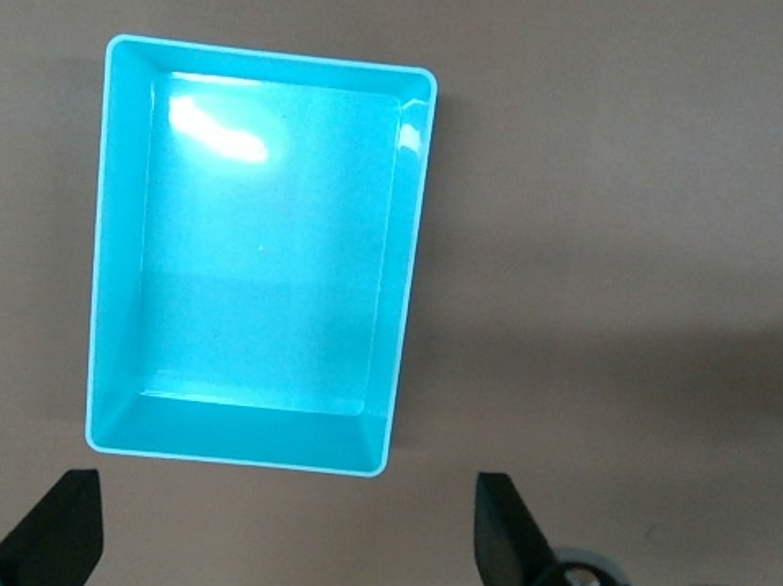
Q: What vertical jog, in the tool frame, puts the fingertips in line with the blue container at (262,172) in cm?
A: up 11.3 centimetres
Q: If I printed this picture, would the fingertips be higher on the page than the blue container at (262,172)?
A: no
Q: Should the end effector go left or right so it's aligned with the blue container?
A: left
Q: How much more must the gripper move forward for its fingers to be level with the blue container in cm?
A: ~41.9 centimetres
